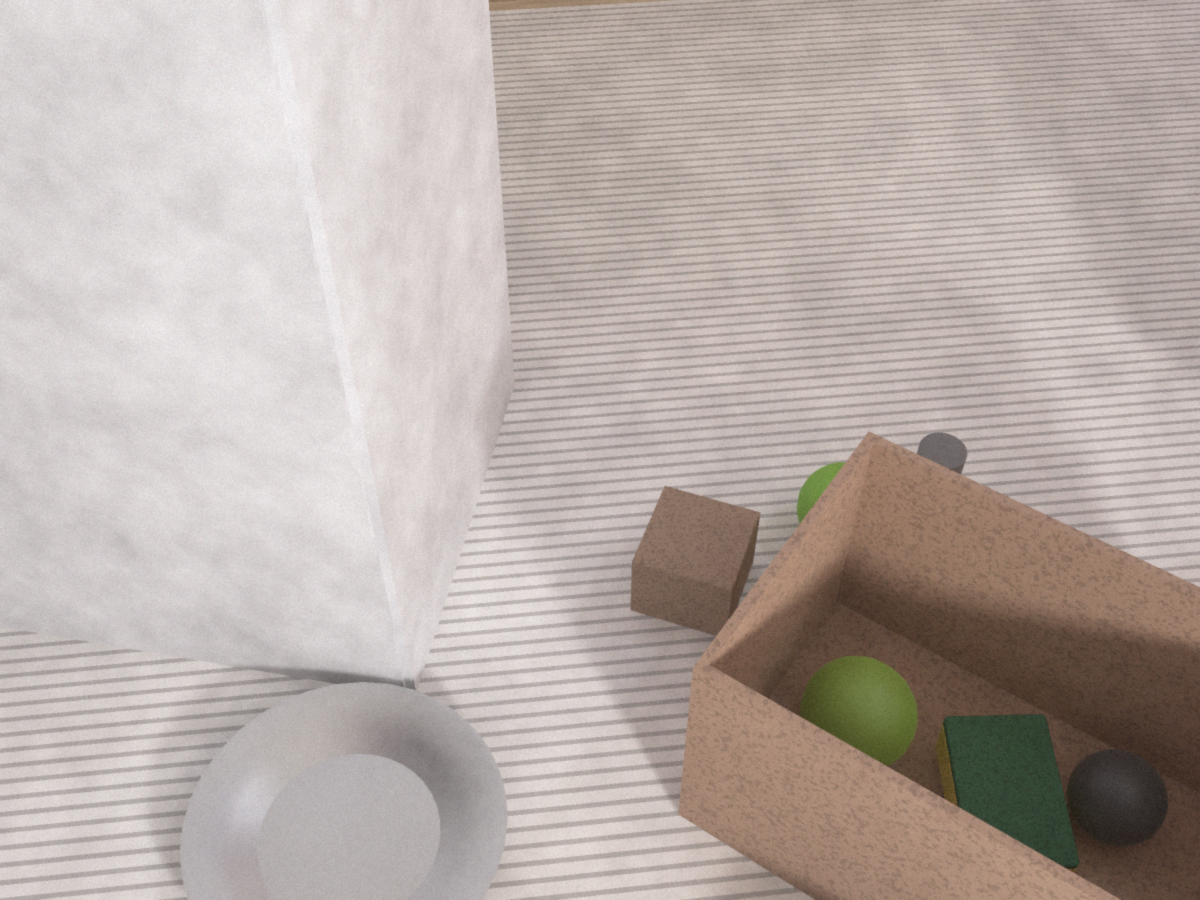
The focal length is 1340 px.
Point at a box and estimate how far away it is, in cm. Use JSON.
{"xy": [693, 560], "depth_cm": 88.1}
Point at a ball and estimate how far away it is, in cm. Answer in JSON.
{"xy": [1117, 798], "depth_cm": 77.4}
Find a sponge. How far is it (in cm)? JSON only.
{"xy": [1008, 780], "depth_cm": 78.8}
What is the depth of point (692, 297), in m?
1.132
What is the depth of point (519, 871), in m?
0.802
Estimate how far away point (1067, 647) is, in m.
0.817
